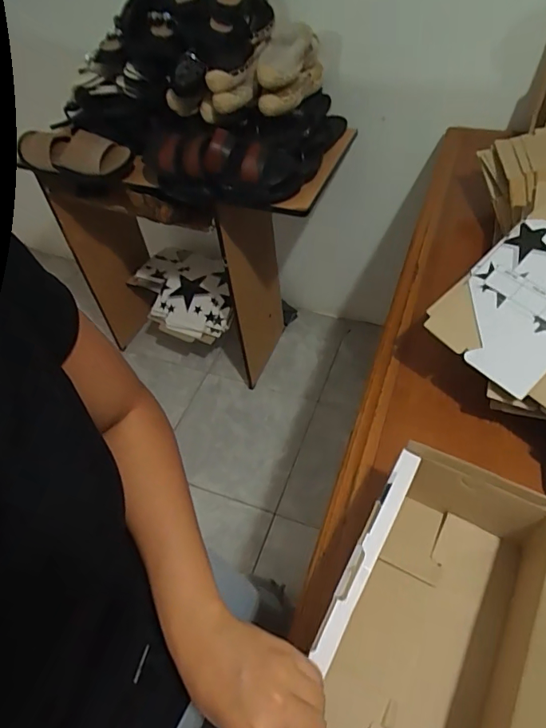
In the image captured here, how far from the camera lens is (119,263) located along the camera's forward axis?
153.4 centimetres

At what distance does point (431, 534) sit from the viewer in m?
0.53

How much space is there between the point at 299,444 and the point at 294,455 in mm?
42

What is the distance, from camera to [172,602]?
0.34m

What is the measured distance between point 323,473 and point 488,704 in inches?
39.56

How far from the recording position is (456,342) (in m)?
0.58

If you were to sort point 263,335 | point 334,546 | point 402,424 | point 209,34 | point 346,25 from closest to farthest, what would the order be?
point 334,546 < point 402,424 < point 209,34 < point 346,25 < point 263,335

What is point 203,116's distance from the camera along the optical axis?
1.00 m

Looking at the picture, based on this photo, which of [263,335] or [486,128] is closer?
[486,128]

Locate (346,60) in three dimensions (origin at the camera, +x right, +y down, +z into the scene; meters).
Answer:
(0.173, -0.712, 1.123)

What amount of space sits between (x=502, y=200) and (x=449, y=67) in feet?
1.27

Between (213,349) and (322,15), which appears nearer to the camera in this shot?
(322,15)

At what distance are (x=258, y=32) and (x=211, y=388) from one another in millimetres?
1012

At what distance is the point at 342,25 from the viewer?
104.4 centimetres

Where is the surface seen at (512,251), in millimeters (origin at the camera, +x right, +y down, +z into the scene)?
(296, -140, 593)

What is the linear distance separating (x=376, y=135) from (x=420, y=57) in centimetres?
27.7

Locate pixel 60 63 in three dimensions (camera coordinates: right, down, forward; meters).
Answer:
(-0.497, -0.702, 1.118)

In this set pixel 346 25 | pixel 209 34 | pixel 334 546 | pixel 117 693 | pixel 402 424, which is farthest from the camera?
pixel 346 25

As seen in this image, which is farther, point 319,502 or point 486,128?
point 319,502

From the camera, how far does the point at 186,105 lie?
1.00m

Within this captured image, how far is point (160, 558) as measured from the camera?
352 mm

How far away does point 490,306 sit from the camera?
58.8 cm

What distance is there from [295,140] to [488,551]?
2.890 ft
